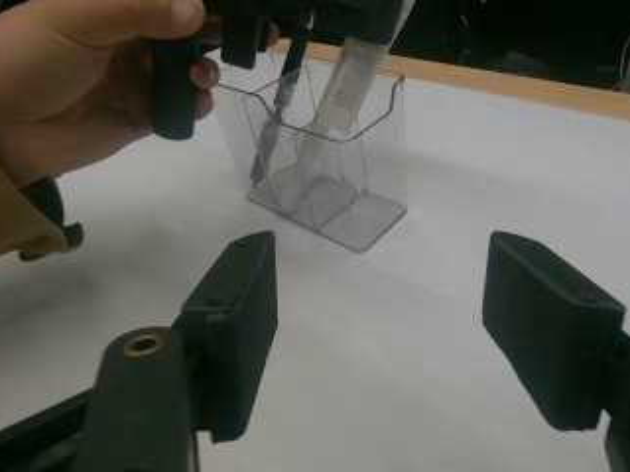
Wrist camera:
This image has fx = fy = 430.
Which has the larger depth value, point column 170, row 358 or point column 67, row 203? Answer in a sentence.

Given point column 170, row 358 and point column 67, row 203, the farther one from the lens is point column 67, row 203.

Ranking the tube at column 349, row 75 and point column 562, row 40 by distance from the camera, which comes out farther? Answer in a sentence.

Comparing how far the tube at column 349, row 75 and point column 562, row 40 are from the camera, the farther is point column 562, row 40.

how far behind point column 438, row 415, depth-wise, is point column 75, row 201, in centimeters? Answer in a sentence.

The distance from the camera to point column 75, row 201 minus the distance to point column 438, row 415 comes out to 20.0 cm.

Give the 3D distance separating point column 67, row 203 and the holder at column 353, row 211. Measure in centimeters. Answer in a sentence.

In the real scene, point column 67, row 203 and the holder at column 353, row 211 are separated by 28.2 cm, point to point.

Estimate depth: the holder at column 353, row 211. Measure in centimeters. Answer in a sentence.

From the viewpoint of this photo, the holder at column 353, row 211 is 26.7 cm away.

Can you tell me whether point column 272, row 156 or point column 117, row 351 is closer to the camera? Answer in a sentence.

Of point column 272, row 156 and point column 117, row 351, the one in front from the camera's view is point column 117, row 351.

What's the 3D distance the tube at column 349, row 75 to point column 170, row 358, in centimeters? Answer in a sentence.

The distance of the tube at column 349, row 75 from point column 170, row 358 is about 21.4 cm.

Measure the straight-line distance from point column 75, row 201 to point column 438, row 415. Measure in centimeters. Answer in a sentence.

A string stretched from point column 75, row 201 to point column 438, row 415 would measure 36.0 cm.

